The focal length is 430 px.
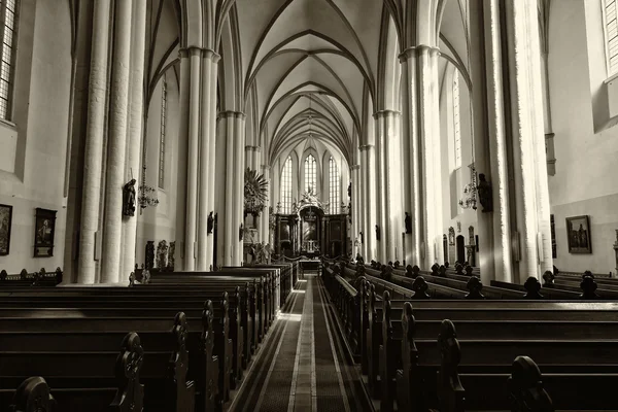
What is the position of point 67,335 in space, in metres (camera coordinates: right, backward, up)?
(-1.61, -2.89, -0.86)

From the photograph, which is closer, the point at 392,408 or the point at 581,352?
the point at 581,352

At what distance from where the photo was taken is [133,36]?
24.8 ft

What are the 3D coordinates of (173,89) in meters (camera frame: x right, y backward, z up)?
(-6.26, -20.05, 5.40)

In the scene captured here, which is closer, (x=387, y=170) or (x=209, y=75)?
(x=209, y=75)

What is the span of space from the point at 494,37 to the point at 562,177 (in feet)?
22.3

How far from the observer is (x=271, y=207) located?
38.0m

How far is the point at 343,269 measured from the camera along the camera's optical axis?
15961 millimetres

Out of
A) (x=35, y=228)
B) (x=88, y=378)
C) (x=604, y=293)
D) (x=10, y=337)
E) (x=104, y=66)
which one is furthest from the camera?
(x=35, y=228)

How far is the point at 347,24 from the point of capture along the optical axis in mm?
18609

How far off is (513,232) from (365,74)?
45.5ft

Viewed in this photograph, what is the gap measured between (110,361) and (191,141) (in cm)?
1001

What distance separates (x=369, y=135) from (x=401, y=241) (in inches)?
362

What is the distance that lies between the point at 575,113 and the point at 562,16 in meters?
2.95

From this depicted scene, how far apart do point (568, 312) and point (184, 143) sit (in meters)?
10.4

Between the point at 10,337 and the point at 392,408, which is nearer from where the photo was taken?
the point at 10,337

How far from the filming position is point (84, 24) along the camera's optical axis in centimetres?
696

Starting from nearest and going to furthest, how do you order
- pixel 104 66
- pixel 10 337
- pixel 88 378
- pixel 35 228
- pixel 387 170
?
pixel 88 378, pixel 10 337, pixel 104 66, pixel 35 228, pixel 387 170

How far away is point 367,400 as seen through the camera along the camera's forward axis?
14.4ft

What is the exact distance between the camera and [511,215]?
23.8 ft

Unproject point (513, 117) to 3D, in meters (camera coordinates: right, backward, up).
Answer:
(3.48, -7.38, 1.50)

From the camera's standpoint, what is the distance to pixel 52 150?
37.5 ft

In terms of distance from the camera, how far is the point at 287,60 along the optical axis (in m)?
23.6
